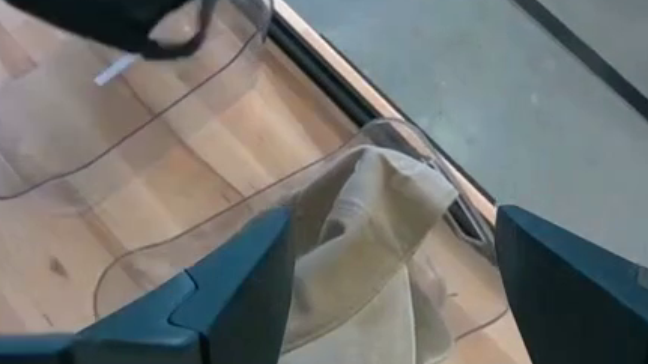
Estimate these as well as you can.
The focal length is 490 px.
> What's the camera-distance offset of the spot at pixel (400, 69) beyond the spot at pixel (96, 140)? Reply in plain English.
It's 1.04 m farther away.
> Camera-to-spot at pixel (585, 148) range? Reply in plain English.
The depth is 1.51 m.
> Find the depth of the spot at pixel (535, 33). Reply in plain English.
About 1.60 m.
